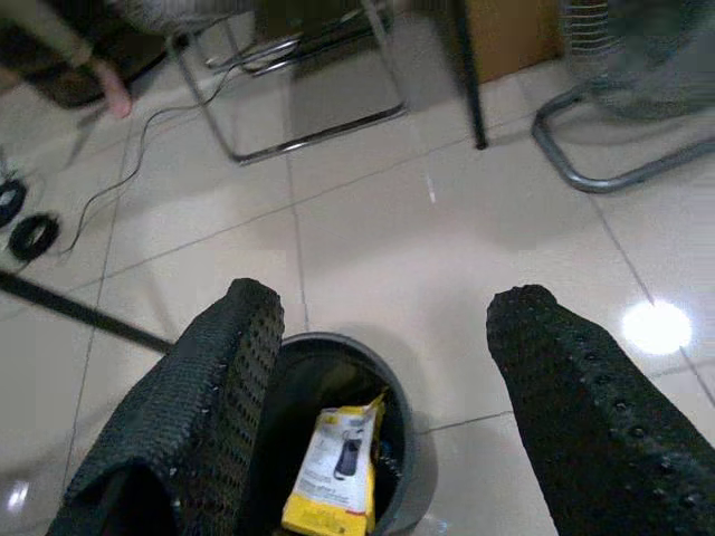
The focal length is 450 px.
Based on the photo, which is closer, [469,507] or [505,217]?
[469,507]

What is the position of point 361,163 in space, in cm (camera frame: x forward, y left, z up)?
(96.8, -1.0, 21.5)

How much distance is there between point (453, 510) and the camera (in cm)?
60.8

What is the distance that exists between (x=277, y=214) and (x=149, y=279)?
347mm

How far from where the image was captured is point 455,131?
0.916 m

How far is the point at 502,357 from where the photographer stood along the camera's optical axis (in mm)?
100

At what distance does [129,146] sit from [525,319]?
150.5 cm

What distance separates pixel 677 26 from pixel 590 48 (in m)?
0.104

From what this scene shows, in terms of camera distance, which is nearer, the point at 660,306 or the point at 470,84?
the point at 660,306

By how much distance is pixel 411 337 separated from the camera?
0.748 m

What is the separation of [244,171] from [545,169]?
2.232ft

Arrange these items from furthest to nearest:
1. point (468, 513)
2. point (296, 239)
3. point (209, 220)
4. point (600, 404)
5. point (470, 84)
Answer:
point (209, 220) > point (296, 239) > point (470, 84) > point (468, 513) > point (600, 404)

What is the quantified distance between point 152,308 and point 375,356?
701 mm

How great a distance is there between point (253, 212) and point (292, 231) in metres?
0.129

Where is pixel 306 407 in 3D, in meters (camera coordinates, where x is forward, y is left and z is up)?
(0.658, 0.073, -0.207)

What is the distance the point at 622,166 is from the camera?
29.72 inches

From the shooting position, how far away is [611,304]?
663mm

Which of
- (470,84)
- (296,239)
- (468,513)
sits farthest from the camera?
(296,239)

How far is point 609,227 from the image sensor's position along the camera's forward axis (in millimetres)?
715

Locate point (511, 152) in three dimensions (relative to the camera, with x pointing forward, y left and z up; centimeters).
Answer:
(84.7, -28.9, 21.0)

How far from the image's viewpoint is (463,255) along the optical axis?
0.789 meters

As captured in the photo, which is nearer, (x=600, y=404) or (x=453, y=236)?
(x=600, y=404)

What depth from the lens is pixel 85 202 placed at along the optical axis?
130.9cm
